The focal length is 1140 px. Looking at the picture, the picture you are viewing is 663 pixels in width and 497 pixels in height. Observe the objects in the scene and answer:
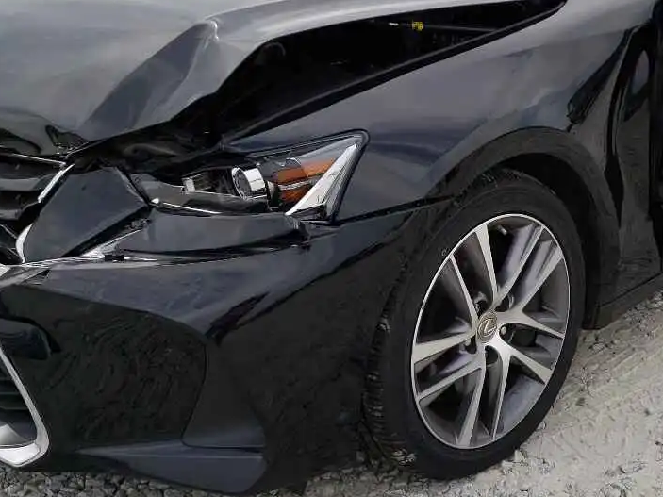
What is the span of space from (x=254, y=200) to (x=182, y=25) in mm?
426

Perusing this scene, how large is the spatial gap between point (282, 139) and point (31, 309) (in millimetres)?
594

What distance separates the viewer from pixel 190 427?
237cm

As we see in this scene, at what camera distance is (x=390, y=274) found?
2416 mm

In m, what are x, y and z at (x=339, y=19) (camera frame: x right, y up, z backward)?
(0.02, 0.50, -2.45)

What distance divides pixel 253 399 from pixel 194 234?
1.18 feet

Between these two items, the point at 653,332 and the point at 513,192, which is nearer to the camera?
the point at 513,192

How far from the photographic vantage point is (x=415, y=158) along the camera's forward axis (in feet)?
7.92

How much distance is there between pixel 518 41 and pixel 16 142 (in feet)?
3.80

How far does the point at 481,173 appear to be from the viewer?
2.53 meters

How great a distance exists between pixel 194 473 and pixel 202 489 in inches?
1.6

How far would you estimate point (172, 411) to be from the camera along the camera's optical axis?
92.9 inches

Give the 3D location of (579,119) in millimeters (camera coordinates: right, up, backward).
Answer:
(605, 315, -2731)

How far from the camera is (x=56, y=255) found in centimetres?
230

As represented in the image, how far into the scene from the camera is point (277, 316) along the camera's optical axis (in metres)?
2.30

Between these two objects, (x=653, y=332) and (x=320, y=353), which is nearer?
(x=320, y=353)

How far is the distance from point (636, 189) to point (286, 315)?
3.71 ft

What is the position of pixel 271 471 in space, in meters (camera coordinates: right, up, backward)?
(-0.12, -0.46, -2.43)

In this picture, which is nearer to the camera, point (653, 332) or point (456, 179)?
point (456, 179)

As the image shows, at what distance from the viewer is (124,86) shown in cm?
236

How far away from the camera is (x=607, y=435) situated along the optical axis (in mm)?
3030
